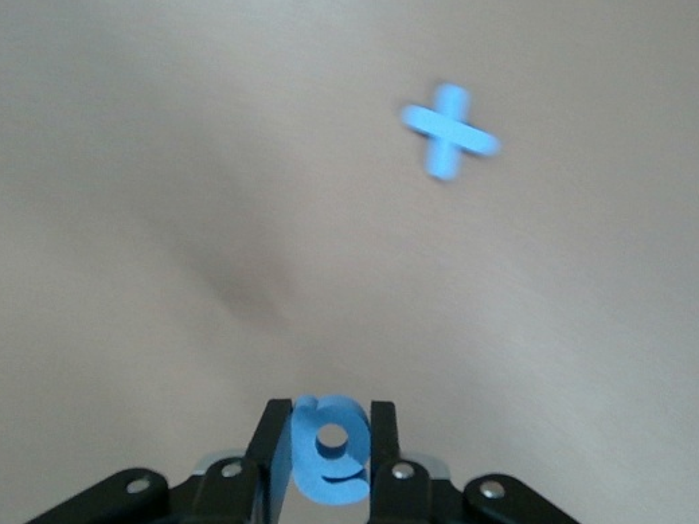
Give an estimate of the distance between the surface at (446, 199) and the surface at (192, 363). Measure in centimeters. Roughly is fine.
Roughly 13 cm in a straight line.
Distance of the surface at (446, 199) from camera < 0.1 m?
Nope.
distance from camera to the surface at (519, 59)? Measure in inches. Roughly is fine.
About 8 in.
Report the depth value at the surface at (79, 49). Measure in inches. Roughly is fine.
Close to 8 in.
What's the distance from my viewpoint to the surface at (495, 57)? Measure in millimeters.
The surface at (495, 57) sits about 212 mm away.
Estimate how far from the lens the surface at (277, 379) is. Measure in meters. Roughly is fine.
I'd estimate 0.24 m.
